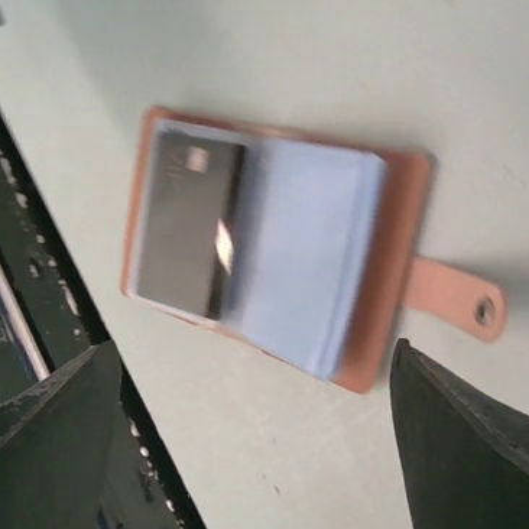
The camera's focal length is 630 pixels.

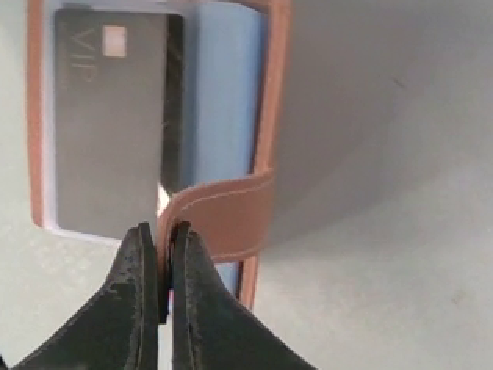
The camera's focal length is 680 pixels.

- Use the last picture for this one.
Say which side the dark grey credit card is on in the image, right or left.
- Left.
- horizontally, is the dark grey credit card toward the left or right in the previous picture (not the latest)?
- Left.
